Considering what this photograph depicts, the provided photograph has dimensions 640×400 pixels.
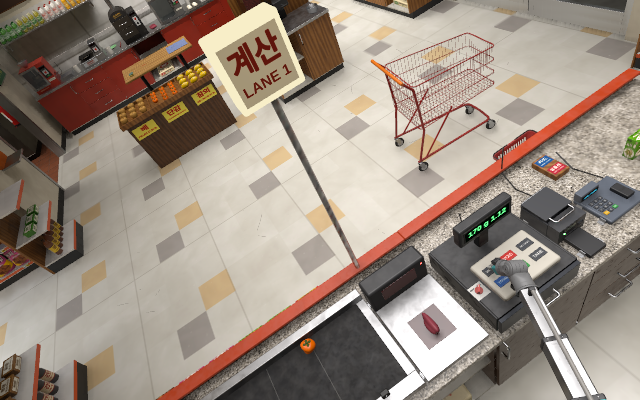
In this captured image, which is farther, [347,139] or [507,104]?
[347,139]

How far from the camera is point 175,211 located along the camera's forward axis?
4.501 meters

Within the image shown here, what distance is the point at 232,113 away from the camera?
559.9 centimetres

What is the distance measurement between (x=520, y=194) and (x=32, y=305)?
4.998m

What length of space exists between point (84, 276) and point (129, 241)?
1.957 feet

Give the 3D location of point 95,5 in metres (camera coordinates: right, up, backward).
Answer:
(-3.953, 3.425, -6.662)

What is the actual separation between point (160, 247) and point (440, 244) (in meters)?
3.216

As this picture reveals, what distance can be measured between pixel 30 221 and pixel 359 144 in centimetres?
379.0

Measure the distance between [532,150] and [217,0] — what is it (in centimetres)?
652.3

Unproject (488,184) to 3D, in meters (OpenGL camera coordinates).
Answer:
(0.982, 0.090, -2.204)

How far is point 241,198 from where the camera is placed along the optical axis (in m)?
4.247

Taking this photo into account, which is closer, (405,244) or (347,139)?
(405,244)

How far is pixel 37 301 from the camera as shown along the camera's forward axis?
14.003 feet

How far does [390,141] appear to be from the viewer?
4.035m

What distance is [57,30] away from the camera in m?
6.605

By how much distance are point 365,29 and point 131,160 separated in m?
4.121

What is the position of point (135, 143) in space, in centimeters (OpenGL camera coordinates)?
(-293.7, 89.9, -602.3)

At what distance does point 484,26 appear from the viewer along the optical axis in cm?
486.5

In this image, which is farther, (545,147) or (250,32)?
(545,147)

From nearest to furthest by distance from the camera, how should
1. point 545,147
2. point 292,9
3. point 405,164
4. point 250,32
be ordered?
point 250,32
point 545,147
point 405,164
point 292,9

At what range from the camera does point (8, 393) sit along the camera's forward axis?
2.727 meters

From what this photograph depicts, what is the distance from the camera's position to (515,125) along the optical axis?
11.785 ft

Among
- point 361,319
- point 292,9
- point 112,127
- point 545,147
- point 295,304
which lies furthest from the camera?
point 112,127
